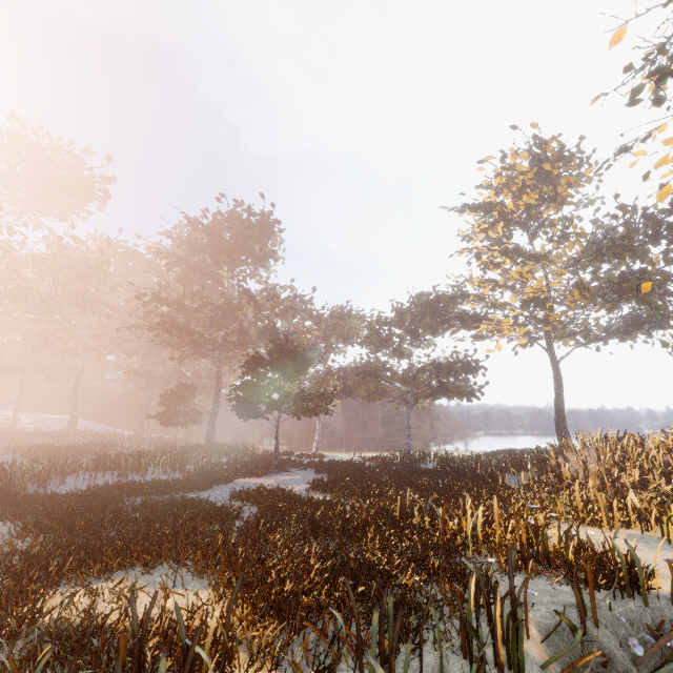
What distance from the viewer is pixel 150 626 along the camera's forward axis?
16.1ft

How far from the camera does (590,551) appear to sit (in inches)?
311

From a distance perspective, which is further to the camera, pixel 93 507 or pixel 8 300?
pixel 8 300

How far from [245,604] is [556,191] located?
139 ft

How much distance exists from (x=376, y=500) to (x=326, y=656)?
830 cm

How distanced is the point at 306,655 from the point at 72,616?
413 cm

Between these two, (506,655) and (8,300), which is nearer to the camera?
(506,655)

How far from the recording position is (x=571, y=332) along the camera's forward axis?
38.8m

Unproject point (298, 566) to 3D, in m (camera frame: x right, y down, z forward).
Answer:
(-0.82, 4.91, 7.18)

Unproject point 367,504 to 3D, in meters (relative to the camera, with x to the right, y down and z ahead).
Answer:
(1.06, 5.74, 11.52)

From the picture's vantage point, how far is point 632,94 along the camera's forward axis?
9.68 m

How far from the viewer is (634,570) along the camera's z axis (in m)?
6.25

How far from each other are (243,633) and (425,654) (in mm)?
2629

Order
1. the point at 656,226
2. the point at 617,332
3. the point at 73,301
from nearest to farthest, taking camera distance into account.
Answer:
the point at 656,226, the point at 617,332, the point at 73,301

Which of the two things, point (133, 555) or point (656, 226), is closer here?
point (133, 555)

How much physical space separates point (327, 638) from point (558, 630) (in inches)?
143

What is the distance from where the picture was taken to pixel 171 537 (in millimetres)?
8664

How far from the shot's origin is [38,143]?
111ft

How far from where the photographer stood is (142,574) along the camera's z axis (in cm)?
695

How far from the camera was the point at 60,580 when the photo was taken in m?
6.45

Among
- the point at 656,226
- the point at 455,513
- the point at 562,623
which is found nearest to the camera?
the point at 562,623

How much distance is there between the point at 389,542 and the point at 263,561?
3.17 m

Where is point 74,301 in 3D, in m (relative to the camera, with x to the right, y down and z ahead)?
(-30.46, -4.09, 39.06)
